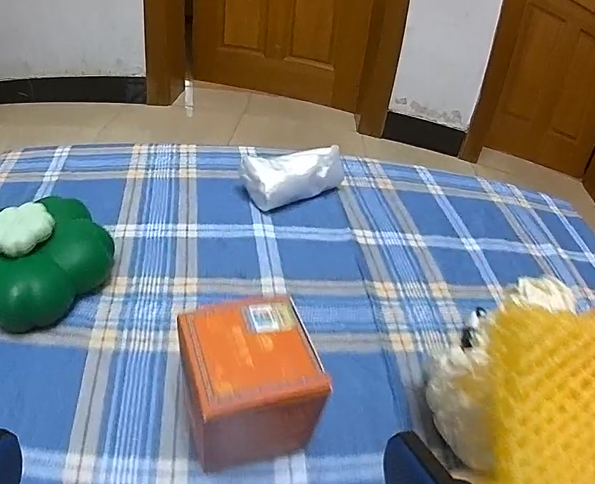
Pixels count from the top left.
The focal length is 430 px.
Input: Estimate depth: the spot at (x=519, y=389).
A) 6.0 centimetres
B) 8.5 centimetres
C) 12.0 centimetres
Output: C)
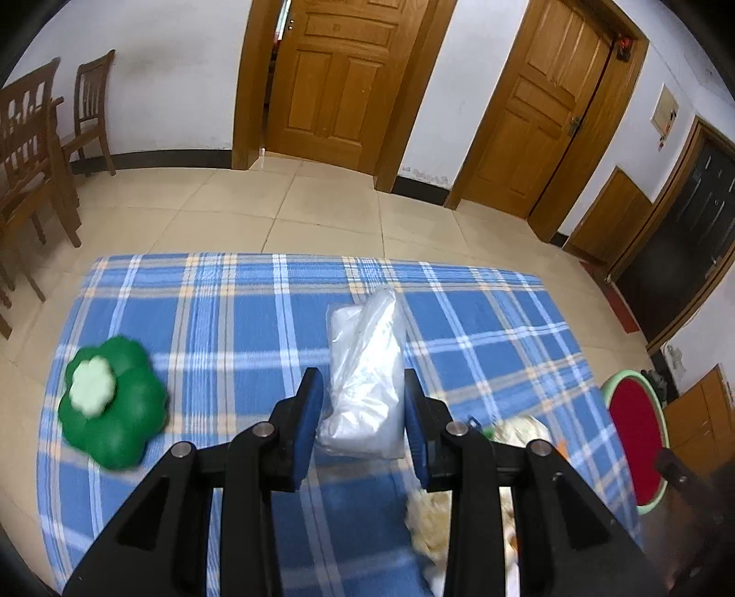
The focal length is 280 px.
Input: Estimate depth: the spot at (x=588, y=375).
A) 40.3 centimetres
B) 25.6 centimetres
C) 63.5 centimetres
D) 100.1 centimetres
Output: B)
